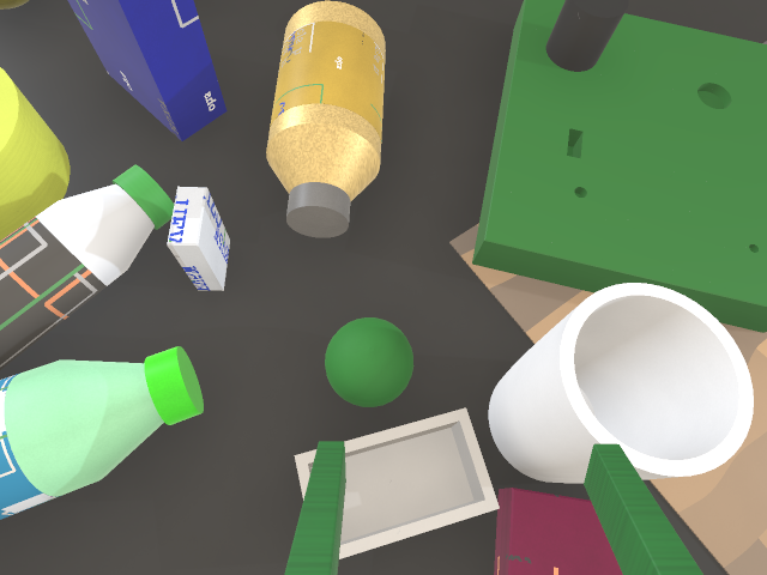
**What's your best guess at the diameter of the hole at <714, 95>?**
20 mm

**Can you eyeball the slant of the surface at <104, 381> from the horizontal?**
30 deg

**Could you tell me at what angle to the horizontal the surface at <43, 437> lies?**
22 deg

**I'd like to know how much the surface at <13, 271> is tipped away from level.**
16 deg

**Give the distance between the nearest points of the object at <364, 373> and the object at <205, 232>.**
64 mm

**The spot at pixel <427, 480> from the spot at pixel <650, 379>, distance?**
102 mm

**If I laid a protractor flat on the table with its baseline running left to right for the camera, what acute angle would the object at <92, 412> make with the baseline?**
23 deg

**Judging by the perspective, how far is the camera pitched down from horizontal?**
66 deg

